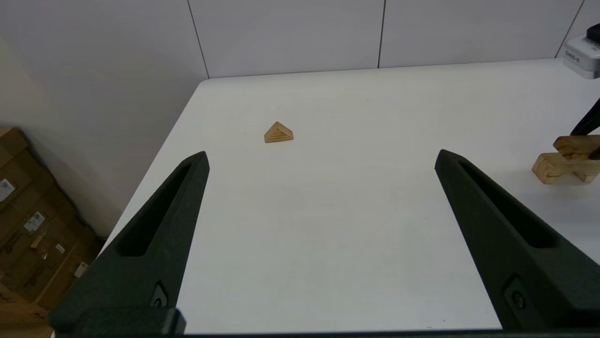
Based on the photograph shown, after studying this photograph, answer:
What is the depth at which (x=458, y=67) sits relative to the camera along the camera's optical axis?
0.687m

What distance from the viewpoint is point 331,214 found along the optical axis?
1.237 ft

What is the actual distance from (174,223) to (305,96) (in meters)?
0.560

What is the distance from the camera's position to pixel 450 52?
681 mm

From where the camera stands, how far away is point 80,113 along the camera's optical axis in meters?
0.781

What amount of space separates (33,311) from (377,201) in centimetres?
118.6

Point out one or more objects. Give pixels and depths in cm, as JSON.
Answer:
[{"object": "triangular block", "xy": [278, 133], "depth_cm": 50.0}, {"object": "rectangular block", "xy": [576, 144], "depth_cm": 37.0}, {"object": "arched block", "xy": [549, 169], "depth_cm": 38.0}]

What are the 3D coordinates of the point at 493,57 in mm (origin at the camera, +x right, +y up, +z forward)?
(436, 264, 691)

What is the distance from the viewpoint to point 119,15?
62.3 cm

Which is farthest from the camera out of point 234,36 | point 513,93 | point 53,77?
point 53,77

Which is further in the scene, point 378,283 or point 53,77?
point 53,77

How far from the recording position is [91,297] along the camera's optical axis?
0.203 feet

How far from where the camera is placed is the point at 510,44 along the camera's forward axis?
0.670 m

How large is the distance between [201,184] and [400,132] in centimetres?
44.7

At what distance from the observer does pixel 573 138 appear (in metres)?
0.375

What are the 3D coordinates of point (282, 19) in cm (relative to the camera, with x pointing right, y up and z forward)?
(-4.5, 32.1, 63.4)

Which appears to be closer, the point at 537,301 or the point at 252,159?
the point at 537,301

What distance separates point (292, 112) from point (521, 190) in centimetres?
38.1
